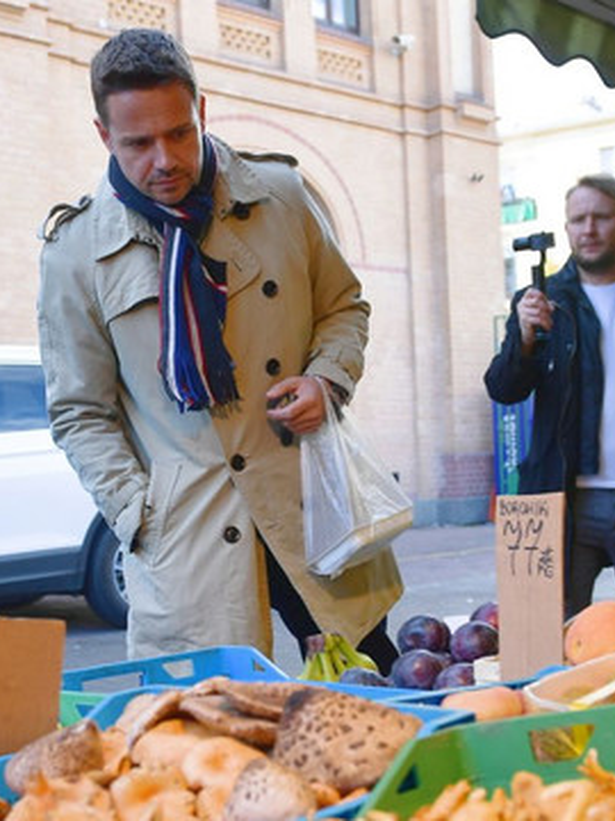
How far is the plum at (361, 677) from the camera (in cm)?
235.9
